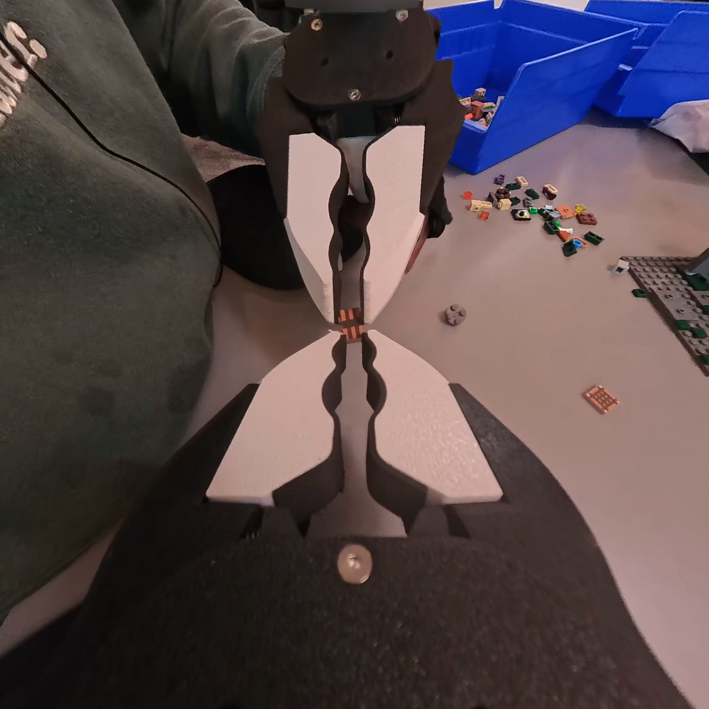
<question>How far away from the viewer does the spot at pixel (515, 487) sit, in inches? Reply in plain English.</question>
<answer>The depth of the spot at pixel (515, 487) is 2.6 in.</answer>
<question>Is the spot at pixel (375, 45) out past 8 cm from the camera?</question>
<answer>yes</answer>
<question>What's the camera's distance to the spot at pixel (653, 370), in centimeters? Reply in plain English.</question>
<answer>The camera is separated from the spot at pixel (653, 370) by 21.6 cm.</answer>
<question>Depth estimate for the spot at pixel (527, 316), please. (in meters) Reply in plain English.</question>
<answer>The spot at pixel (527, 316) is at a depth of 0.242 m.</answer>
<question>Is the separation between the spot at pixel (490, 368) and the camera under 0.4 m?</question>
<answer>yes</answer>
